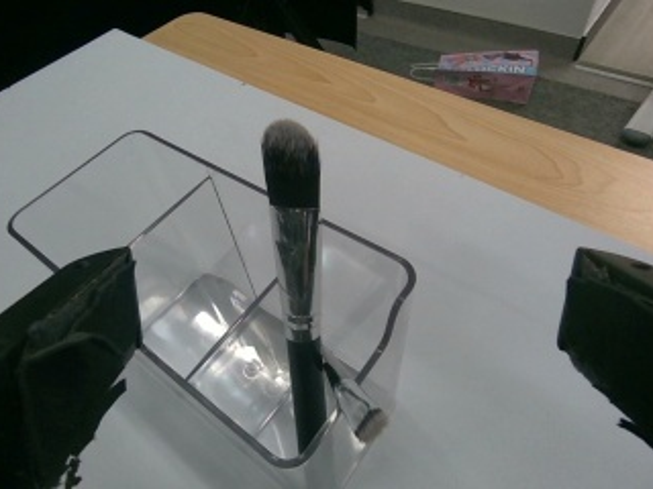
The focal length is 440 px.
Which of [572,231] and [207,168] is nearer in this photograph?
[207,168]

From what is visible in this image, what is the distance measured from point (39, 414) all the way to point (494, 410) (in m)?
0.183

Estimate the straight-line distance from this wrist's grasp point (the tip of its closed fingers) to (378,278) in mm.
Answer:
26

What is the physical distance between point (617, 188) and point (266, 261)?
0.240 metres

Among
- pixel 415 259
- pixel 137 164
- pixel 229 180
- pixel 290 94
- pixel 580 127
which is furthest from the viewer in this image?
pixel 580 127

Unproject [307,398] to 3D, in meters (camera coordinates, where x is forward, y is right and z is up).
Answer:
(0.154, -0.007, -0.054)

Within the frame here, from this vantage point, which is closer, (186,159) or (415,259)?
(186,159)

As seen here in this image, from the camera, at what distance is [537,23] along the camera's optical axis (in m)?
1.442

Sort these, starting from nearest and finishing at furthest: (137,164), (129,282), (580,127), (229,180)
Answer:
(129,282) → (229,180) → (137,164) → (580,127)

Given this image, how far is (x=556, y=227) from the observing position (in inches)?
9.96

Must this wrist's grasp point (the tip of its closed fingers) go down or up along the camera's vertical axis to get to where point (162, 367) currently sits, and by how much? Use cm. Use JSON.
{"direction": "down", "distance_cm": 2.7}

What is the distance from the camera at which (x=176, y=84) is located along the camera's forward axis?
377 millimetres

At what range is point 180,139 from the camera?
0.331 m

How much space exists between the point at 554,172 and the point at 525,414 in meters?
0.181

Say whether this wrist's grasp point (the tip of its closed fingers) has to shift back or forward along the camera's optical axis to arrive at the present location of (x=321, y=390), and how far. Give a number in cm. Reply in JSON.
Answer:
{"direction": "forward", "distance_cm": 4.3}

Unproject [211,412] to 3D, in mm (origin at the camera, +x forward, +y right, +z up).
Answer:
(116, -31, -45)

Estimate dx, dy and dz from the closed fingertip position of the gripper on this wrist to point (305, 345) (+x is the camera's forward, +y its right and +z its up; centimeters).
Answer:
(3.3, -1.0, -2.5)

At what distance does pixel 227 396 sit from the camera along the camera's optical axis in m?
0.203

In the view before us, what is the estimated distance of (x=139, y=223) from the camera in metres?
0.191

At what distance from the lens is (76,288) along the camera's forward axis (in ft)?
0.231

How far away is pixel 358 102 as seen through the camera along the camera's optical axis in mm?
375

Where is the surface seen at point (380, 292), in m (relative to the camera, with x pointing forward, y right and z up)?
(0.140, 0.017, -0.015)

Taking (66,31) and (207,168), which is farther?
(66,31)

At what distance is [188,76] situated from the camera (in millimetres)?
383

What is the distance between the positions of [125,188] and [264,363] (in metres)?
0.102

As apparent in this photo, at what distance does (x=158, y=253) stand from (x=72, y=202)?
4.1 centimetres

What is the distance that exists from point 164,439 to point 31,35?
0.908 meters
